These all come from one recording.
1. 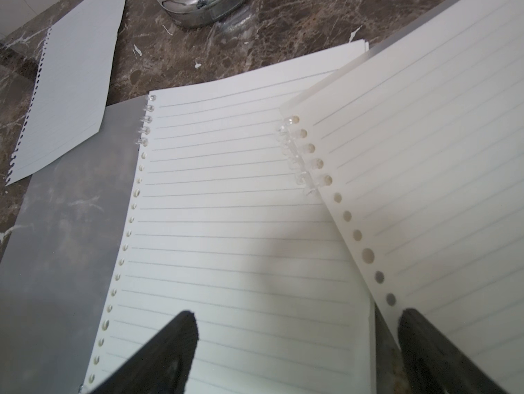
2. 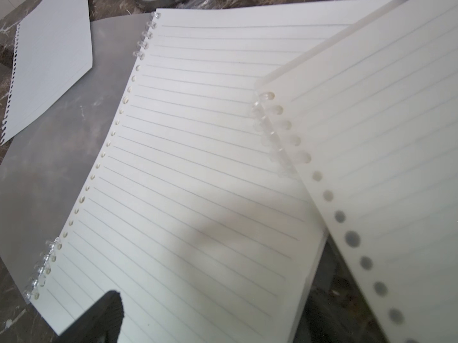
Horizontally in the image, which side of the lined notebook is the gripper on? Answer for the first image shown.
Left.

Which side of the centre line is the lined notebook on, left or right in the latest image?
Right.

